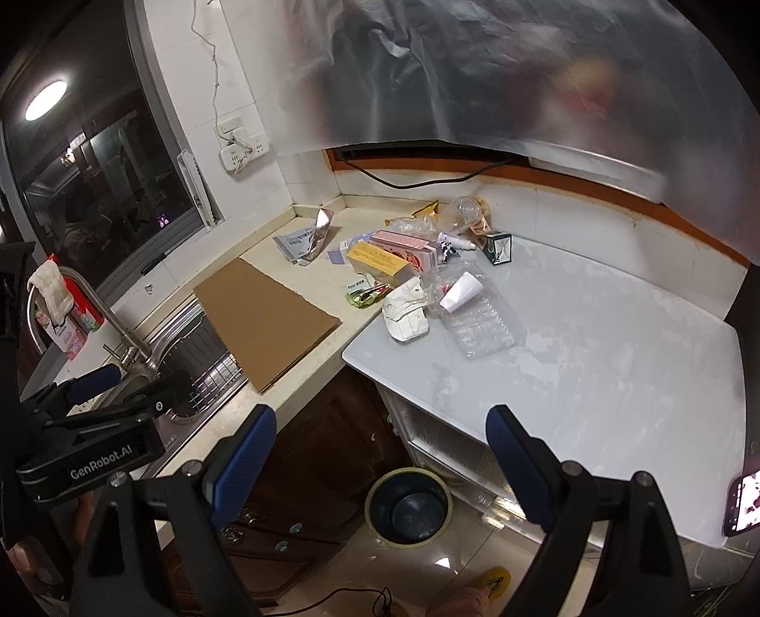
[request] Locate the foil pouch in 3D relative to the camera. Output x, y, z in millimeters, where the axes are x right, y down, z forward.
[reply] (-167, -207, 648)
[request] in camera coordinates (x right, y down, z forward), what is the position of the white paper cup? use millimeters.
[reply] (100, -40, 364)
